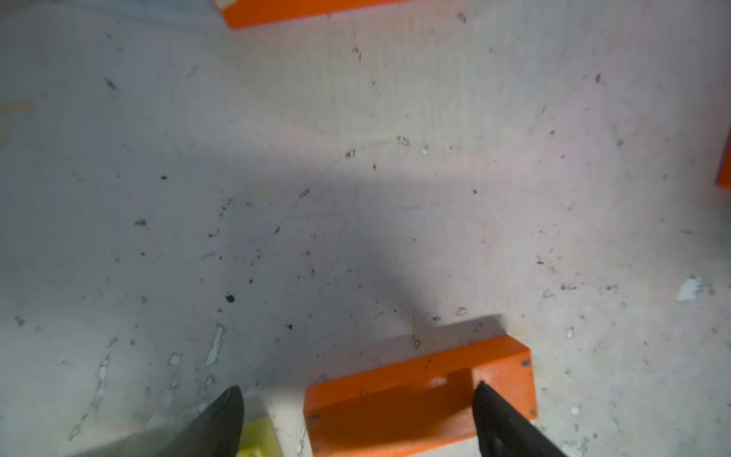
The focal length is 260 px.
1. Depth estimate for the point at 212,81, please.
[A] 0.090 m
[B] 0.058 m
[A] 0.090 m
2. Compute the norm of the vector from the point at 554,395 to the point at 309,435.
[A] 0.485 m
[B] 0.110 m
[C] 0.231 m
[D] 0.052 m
[B] 0.110 m
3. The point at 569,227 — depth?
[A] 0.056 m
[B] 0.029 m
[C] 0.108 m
[C] 0.108 m
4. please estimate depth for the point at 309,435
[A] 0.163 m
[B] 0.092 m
[B] 0.092 m
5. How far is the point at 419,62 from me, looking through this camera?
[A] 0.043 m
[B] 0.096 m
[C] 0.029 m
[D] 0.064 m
[B] 0.096 m
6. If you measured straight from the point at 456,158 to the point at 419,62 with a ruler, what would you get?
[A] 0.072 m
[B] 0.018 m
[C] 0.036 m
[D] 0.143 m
[C] 0.036 m
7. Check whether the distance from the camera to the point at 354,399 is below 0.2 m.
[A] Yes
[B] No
[A] Yes
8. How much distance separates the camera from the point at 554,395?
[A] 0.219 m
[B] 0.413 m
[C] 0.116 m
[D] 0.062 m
[C] 0.116 m
